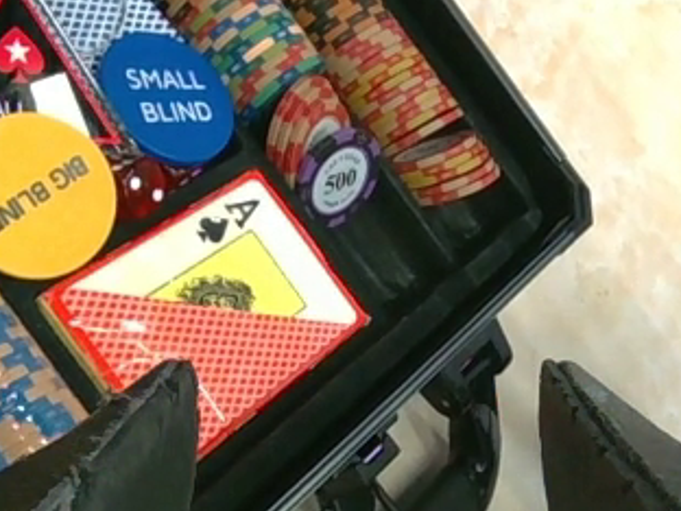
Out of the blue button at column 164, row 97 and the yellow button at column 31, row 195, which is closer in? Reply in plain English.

Checking the blue button at column 164, row 97 against the yellow button at column 31, row 195, the one with less depth is the yellow button.

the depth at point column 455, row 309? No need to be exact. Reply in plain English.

Point column 455, row 309 is at a depth of 332 mm.

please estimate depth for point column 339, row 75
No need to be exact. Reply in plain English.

The distance from the camera to point column 339, row 75 is 358 mm.

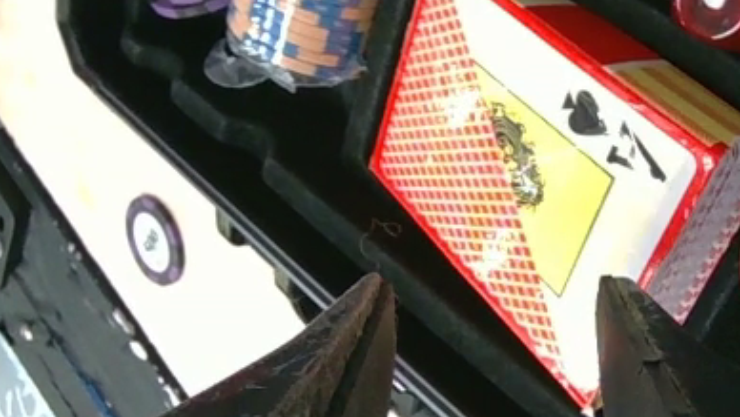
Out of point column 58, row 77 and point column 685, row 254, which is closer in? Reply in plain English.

Checking point column 58, row 77 against point column 685, row 254, the one with less depth is point column 685, row 254.

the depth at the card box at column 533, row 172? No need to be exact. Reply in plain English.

The card box at column 533, row 172 is at a depth of 174 mm.

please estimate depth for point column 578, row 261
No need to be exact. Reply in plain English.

The distance from the camera to point column 578, row 261 is 165 mm.

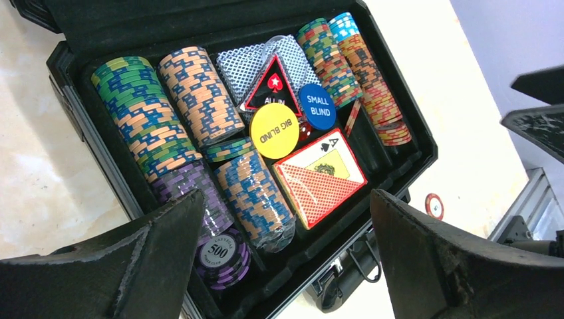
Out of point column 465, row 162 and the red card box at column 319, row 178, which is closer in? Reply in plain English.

Checking point column 465, row 162 against the red card box at column 319, row 178, the one with less depth is the red card box at column 319, row 178.

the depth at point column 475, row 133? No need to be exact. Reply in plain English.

Point column 475, row 133 is at a depth of 523 mm.

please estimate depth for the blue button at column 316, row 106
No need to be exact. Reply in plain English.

The distance from the camera to the blue button at column 316, row 106 is 282 mm.

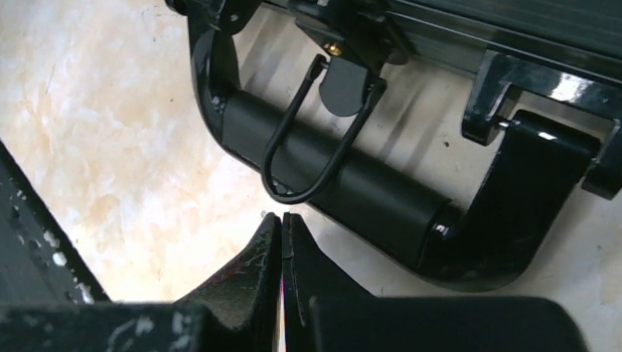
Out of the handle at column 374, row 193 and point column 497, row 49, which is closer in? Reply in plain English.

Checking the handle at column 374, row 193 against point column 497, row 49, the one with less depth is point column 497, row 49.

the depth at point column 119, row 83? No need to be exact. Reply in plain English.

Point column 119, row 83 is at a depth of 234 mm.

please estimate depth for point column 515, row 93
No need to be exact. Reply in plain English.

The distance from the camera to point column 515, row 93 is 97 mm.

